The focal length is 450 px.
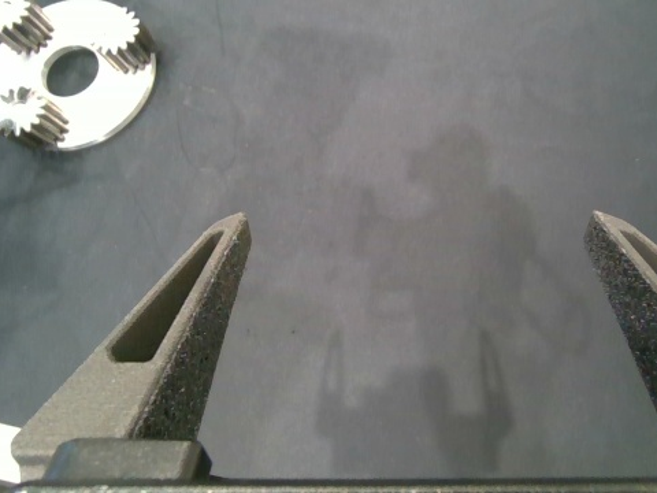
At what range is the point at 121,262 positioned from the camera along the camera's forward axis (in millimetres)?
355

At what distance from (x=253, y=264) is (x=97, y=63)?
0.228m

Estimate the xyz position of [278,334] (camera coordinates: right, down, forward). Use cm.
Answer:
(-3.5, 6.3, 32.3)

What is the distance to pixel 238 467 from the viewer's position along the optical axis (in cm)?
30.7

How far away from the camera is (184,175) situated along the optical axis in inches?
14.30

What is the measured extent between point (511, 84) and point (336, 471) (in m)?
0.315

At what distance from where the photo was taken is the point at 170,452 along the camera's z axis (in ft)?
0.213

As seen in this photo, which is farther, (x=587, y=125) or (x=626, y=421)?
(x=587, y=125)

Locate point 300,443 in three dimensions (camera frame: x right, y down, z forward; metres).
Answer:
(-0.018, 0.133, 0.304)

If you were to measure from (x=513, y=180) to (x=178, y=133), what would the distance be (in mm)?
267

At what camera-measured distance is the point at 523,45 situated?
34.5cm

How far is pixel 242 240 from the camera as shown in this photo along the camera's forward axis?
123 mm

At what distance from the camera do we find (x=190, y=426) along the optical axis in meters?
0.090

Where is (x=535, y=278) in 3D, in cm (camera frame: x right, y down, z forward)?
(14.8, 2.3, 30.3)

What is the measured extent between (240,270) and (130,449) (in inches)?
2.44

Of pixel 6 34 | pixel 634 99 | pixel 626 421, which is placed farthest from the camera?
pixel 6 34

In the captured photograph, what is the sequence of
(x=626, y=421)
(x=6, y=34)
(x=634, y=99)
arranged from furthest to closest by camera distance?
(x=6, y=34) > (x=634, y=99) > (x=626, y=421)

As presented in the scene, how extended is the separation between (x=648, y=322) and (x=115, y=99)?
0.402m

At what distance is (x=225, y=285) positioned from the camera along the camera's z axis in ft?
0.367

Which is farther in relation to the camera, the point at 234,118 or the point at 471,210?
the point at 234,118

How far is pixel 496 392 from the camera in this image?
0.291 m

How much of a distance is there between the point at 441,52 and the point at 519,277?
192 mm
